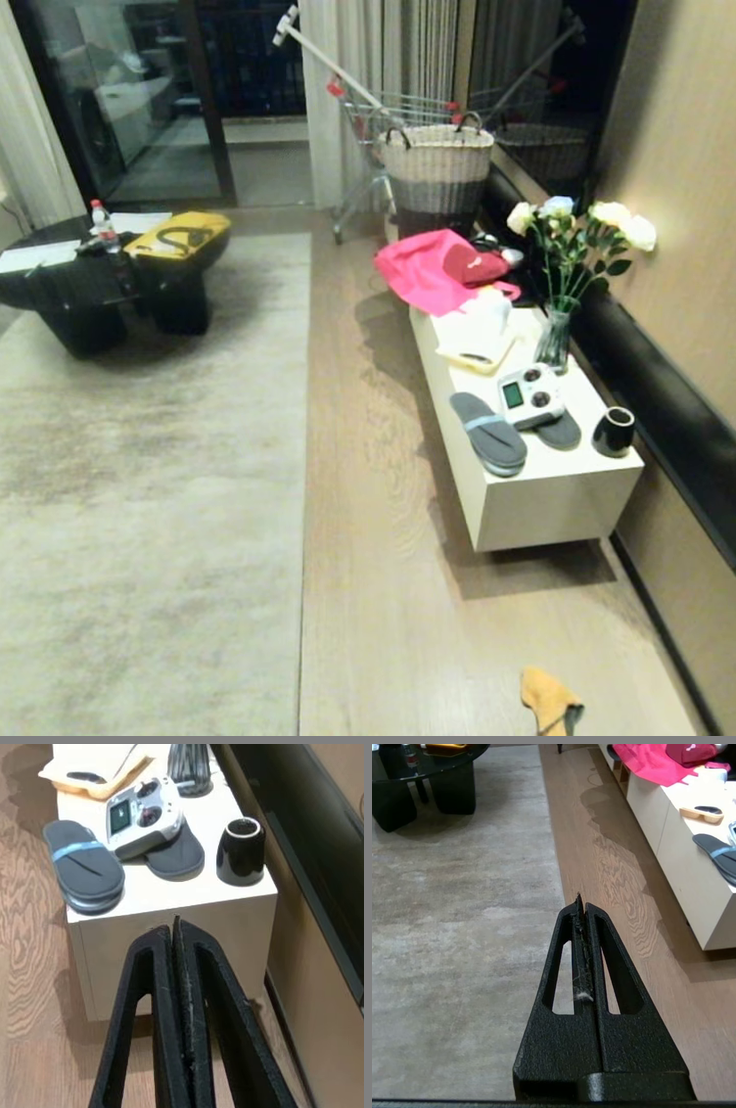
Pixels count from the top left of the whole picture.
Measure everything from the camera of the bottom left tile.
**At what distance from the camera does the point at (316, 1093) appear? Tell me briefly.**
Depth: 1.13 metres.

**Is it more than 5 metres from the camera to the point at (28, 794)? True or false?**
False

**Between the point at (28, 794) and the point at (299, 758), what's the distance? Tell me briefly.**
It comes to 1.22 metres.

**I'd like to know the distance between the point at (239, 790) and the point at (316, 1093). Tell me briefly.**
It's about 0.74 metres.

**Which has the larger distance to the camera, the point at (100, 1026) or the point at (123, 913)? Tell me briefly.**
The point at (100, 1026) sits farther back.

**Which one is closer up, the point at (239, 790) or the point at (219, 821)? Tell me briefly.**
The point at (219, 821) sits closer.

